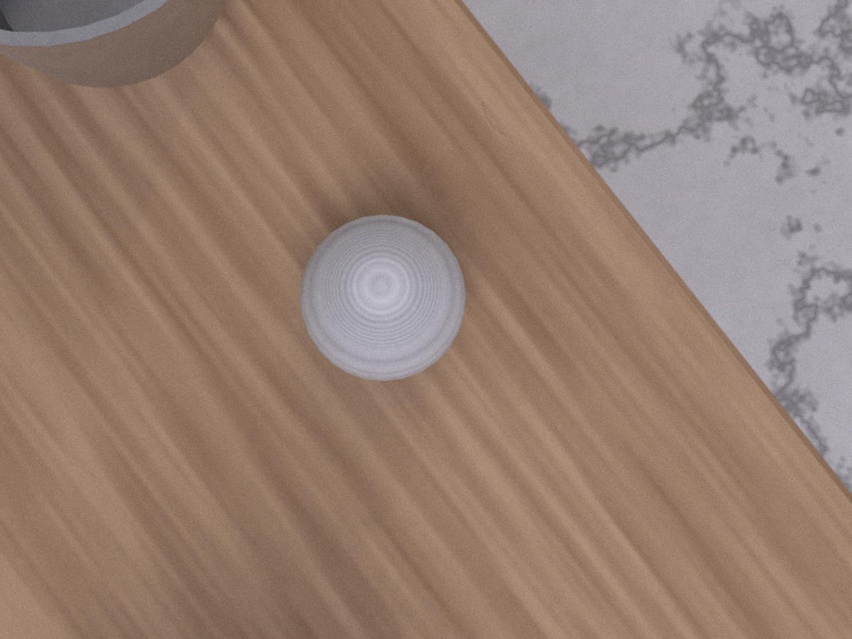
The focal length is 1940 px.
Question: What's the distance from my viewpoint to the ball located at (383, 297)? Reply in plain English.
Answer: The depth at the ball located at (383, 297) is 17.6 in.

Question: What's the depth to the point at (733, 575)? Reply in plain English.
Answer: In this image, the depth of the point at (733, 575) is roughly 18.8 in.

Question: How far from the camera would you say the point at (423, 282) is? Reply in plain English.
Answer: The depth of the point at (423, 282) is 17.7 in.

